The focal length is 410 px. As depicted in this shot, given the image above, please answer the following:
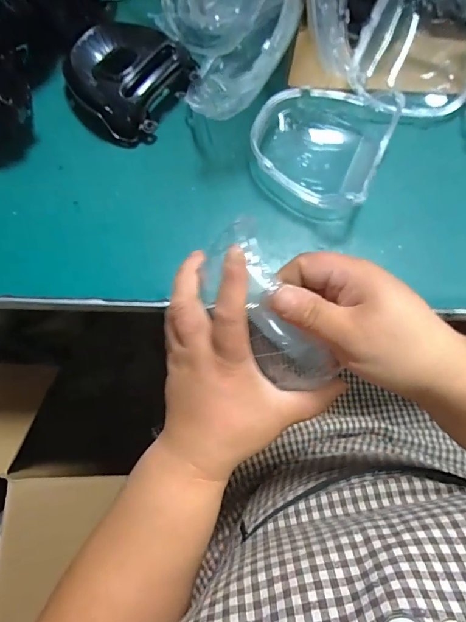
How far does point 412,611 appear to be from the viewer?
0.193 metres

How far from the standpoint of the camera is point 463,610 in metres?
0.197

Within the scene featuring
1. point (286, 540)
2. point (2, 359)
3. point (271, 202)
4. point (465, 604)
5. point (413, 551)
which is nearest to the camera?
point (465, 604)

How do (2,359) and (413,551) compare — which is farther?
(2,359)

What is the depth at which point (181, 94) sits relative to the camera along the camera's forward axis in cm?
45.9

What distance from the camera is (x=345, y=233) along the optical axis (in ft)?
1.362

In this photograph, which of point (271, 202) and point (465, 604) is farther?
point (271, 202)

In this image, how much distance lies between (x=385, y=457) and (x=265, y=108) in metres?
0.374

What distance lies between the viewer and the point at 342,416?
53.2 cm

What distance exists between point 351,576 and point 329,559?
0.015m

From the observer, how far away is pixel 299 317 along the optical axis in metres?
0.254

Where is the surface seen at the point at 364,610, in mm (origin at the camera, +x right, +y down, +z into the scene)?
(65, 148, 202)

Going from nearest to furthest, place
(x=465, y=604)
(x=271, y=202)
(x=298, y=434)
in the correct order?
1. (x=465, y=604)
2. (x=271, y=202)
3. (x=298, y=434)

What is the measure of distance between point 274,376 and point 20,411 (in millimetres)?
779

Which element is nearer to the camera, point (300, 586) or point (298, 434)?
point (300, 586)

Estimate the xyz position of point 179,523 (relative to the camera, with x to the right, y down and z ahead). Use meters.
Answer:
(-0.036, 0.142, 0.274)

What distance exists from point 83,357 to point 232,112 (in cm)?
87.8

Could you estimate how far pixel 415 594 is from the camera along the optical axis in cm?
20.2

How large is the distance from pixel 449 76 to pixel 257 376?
41.6 cm

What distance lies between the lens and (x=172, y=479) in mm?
283

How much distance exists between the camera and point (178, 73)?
45.0 cm

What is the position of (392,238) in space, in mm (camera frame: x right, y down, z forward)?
(161, -74, 414)

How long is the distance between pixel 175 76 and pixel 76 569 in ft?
1.550
